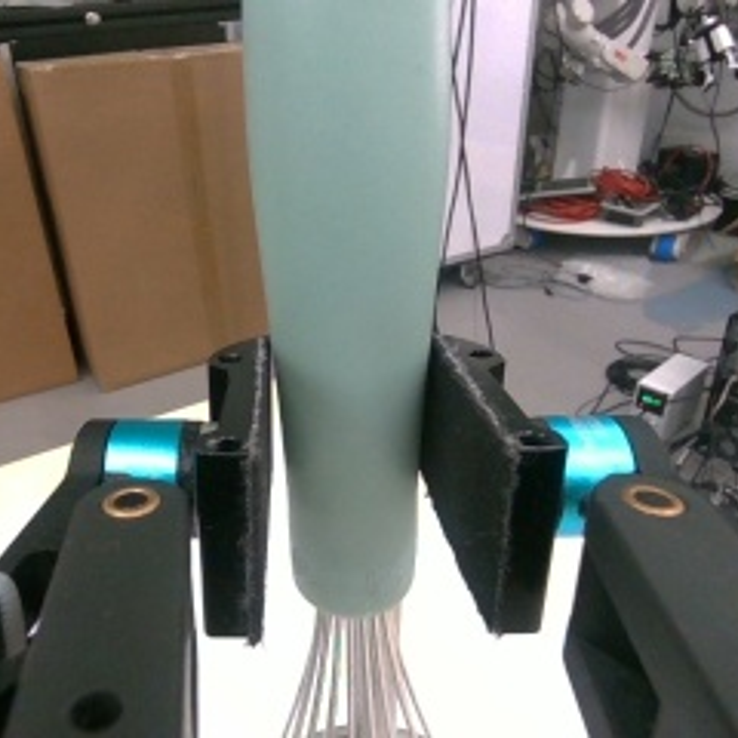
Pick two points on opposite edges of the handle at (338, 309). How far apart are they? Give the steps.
True size: about 2.2 cm
Endpoints: (269, 309), (432, 309)
Apparent size = 432 - 269 = 163 px
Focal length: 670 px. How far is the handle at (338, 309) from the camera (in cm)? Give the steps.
Depth = focal length * true size / apparent size = 670 * 2.2 / 163 = 9.0 cm
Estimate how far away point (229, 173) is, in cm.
191.6
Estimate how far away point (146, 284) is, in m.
1.945
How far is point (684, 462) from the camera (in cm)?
149.0
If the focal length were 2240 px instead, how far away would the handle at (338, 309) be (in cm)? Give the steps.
Depth = focal length * true size / apparent size = 2240 * 2.2 / 163 = 30.2 cm
